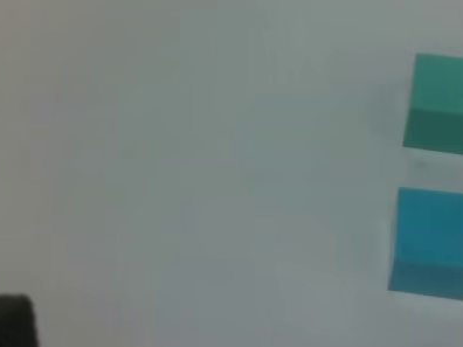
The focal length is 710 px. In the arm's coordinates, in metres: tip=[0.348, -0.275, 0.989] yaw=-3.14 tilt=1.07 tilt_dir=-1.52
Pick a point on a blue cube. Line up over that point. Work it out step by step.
Blue cube: pixel (436, 242)
Spot straight below the gripper: below the image
Offset right in the image ≈ 0.074 m
Offset up in the image ≈ 0.121 m
Image right, in the arm's axes = (cos(yaw), sin(yaw)) = (cos(-3.14), sin(-3.14)) = (-1.000, -0.002)
Image up, in the arm's axes = (-sin(yaw), cos(yaw)) = (0.002, -1.000)
Move = offset right × image right + offset up × image up = 0.074 × (-1.000, -0.002) + 0.121 × (0.002, -1.000) = (-0.074, -0.121) m
Goal = tip + move = (0.348, -0.275) + (-0.074, -0.121) = (0.274, -0.396) m
Length of the move = √((-0.074)² + (-0.121)²) = 0.142 m
Lined up to begin with (within 0.02 m)? 0.142 ≥ 0.02, so no
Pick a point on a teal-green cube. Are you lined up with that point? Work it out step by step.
Teal-green cube: pixel (446, 103)
Spot straight below the gripper: below the image
Offset right in the image ≈ 0.092 m
Offset up in the image ≈ 0.203 m
Image right, in the arm's axes = (cos(yaw), sin(yaw)) = (cos(-3.14), sin(-3.14)) = (-1.000, -0.002)
Image up, in the arm's axes = (-sin(yaw), cos(yaw)) = (0.002, -1.000)
Move = offset right × image right + offset up × image up = 0.092 × (-1.000, -0.002) + 0.203 × (0.002, -1.000) = (-0.092, -0.203) m
Goal = tip + move = (0.348, -0.275) + (-0.092, -0.203) = (0.256, -0.478) m
Length of the move = √((-0.092)² + (-0.203)²) = 0.223 m
Lined up (within 0.02 m)? 0.223 ≥ 0.02, so no
